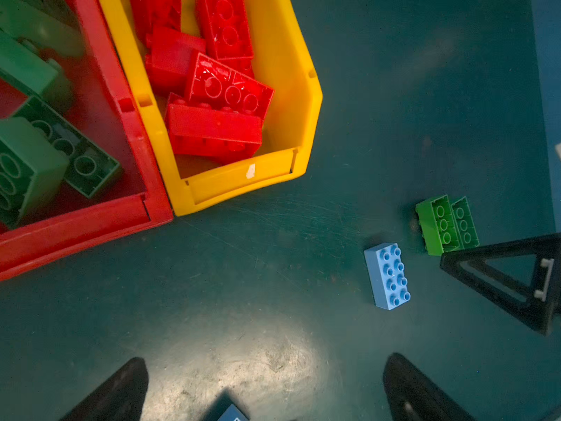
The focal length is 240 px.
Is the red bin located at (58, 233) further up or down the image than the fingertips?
up
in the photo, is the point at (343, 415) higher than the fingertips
no
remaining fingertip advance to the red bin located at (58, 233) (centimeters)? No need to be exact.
6 centimeters
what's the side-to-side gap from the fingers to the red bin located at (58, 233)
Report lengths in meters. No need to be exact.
left by 0.12 meters
